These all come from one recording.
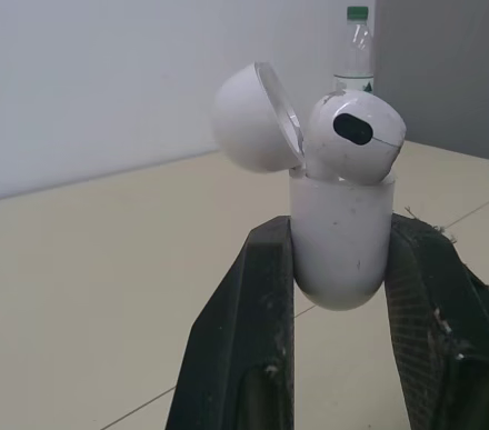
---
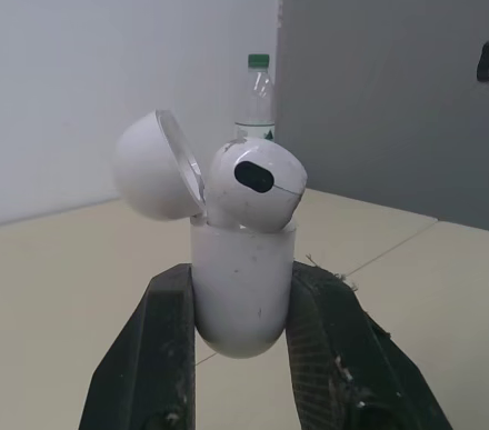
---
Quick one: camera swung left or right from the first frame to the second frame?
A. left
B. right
B
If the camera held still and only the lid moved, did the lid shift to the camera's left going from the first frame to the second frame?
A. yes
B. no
A
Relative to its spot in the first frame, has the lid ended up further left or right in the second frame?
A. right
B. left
B
